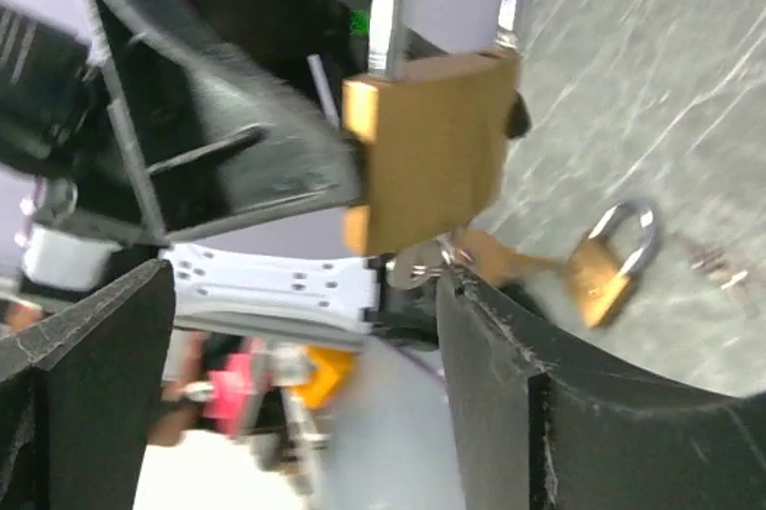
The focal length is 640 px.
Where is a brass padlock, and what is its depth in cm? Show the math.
Position in the image: (601, 276)
Endpoints: (577, 307), (650, 205)
Apparent size = sqrt((650 - 577)^2 + (307 - 205)^2) = 125 px
Physical size: about 10.0 cm
Depth = focal length * physical size / apparent size = 640 * 10.0 / 125 = 51.2 cm
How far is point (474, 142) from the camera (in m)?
0.17
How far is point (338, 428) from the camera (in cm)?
98.0
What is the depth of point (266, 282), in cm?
57.1
